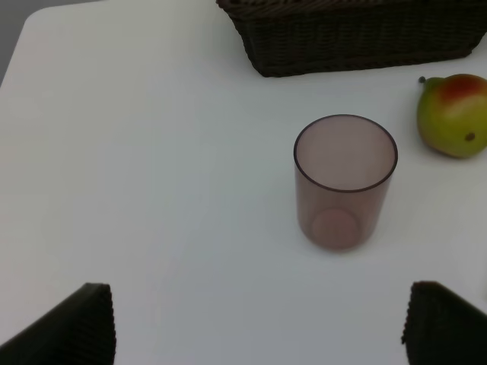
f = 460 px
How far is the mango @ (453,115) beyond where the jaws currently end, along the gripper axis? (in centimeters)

24.5 cm

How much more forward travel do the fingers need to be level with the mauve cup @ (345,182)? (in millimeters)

210 mm

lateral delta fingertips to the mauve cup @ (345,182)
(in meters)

right 0.069 m

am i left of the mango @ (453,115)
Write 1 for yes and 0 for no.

1

